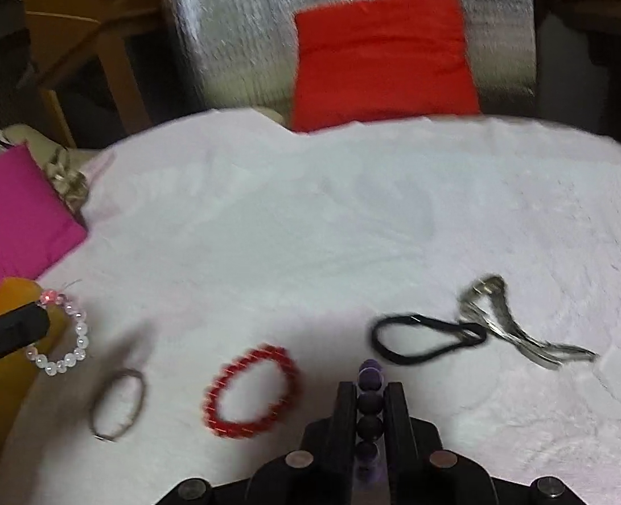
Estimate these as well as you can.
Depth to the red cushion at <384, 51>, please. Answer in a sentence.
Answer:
In camera coordinates, the red cushion at <384, 51> has a depth of 65.9 centimeters.
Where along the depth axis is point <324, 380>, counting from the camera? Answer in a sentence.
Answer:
The camera sees point <324, 380> at a depth of 18.9 centimeters.
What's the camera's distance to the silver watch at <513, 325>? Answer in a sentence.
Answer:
The depth of the silver watch at <513, 325> is 18.1 centimeters.
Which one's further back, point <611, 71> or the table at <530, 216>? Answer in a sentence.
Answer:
From the camera's viewpoint, the farther of point <611, 71> and the table at <530, 216> is point <611, 71>.
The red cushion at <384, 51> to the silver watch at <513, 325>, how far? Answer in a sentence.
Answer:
A string stretched from the red cushion at <384, 51> to the silver watch at <513, 325> would measure 68.1 centimeters.
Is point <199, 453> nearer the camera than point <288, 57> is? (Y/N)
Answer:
Y
